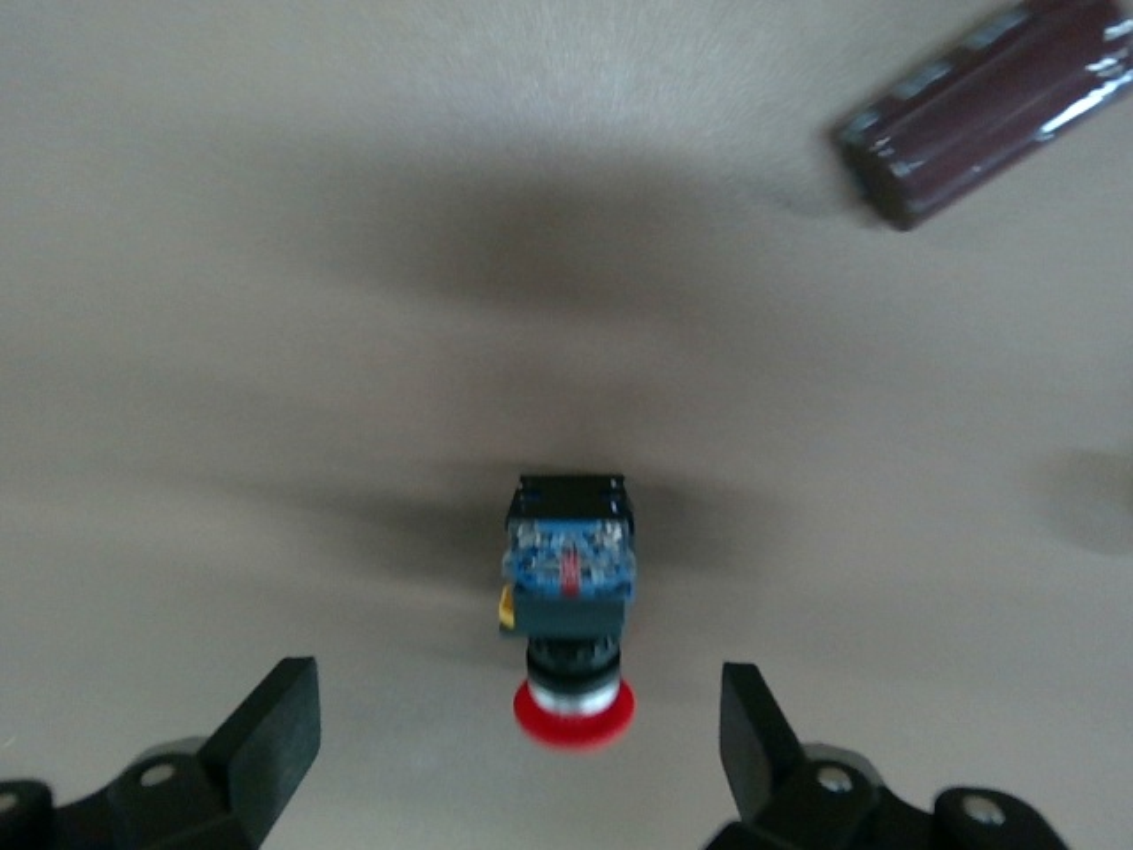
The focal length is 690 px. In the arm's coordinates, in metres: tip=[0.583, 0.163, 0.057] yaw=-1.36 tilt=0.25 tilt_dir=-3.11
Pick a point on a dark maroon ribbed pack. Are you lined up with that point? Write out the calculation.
Dark maroon ribbed pack: pixel (992, 110)
Going straight down, the gripper lands at: (536, 599)
Gap right in the picture ≈ 0.100 m
Gap up in the picture ≈ 0.125 m
Picture right, in the arm's axes = (cos(yaw), sin(yaw)) = (cos(-1.36), sin(-1.36)) = (0.209, -0.978)
Picture up, in the arm's axes = (-sin(yaw), cos(yaw)) = (0.978, 0.209)
Move = gap right × picture right + gap up × picture up = 0.100 × (0.209, -0.978) + 0.125 × (0.978, 0.209) = (0.143, -0.072) m
New position = tip + move = (0.583, 0.163) + (0.143, -0.072) = (0.726, 0.091) m
Length of the move = √(0.143² + (-0.072)²) = 0.160 m
Lined up (within 0.02 m)? 0.160 ≥ 0.02, so no
